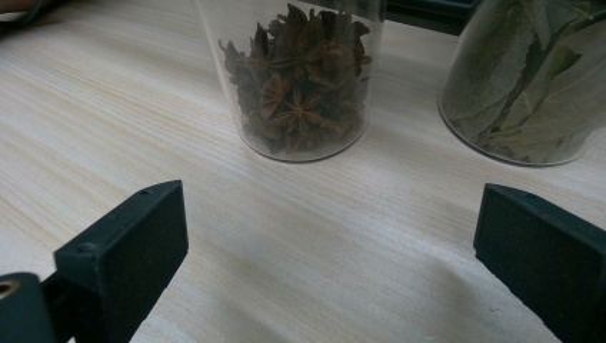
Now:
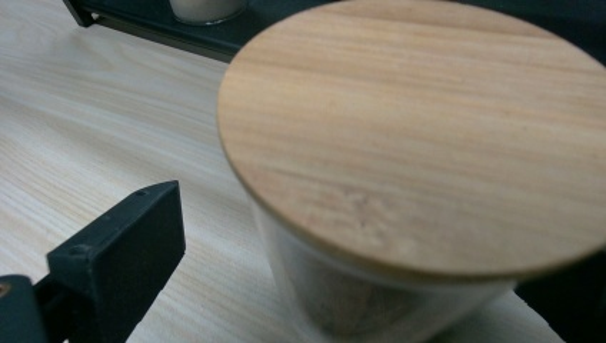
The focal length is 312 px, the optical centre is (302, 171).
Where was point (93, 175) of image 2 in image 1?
[99, 60]
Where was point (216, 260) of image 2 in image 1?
[191, 110]
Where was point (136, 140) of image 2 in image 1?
[134, 37]
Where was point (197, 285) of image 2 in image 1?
[175, 124]
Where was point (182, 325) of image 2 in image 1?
[161, 146]
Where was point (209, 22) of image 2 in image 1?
out of view
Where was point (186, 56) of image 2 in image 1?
out of view
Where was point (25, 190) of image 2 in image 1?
[45, 70]
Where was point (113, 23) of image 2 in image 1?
out of view
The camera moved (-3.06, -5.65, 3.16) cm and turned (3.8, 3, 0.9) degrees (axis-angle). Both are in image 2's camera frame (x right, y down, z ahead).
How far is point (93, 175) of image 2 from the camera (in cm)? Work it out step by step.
Same point in image 1: (99, 60)
Lens distortion: small
Without the rotation = (99, 60) rotated by (-3.8, -3, -0.9) degrees = (78, 83)
Disparity in y = 83 - 175 = -92 px
Pixels from centre = 83 - 171 = -88 px
Depth = (focal length · move down - pixels from centre · move ahead) / disparity = (312 · (-5.65) - (-88) · 3.16) / (-92) = (-1762.8 - (-278.08)) / (-92) = -1484.72 / (-92) = 16.1 cm
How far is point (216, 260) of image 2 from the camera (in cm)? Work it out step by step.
Same point in image 1: (191, 110)
Lens distortion: small
Without the rotation = (191, 110) rotated by (-3.8, -3, -0.9) degrees = (173, 132)
Disparity in y = 132 - 260 = -128 px
Pixels from centre = 132 - 171 = -39 px
Depth = (focal length · move down - pixels from centre · move ahead) / disparity = (312 · (-5.65) - (-39) · 3.16) / (-128) = (-1762.8 - (-123.24)) / (-128) = -1639.56 / (-128) = 12.8 cm
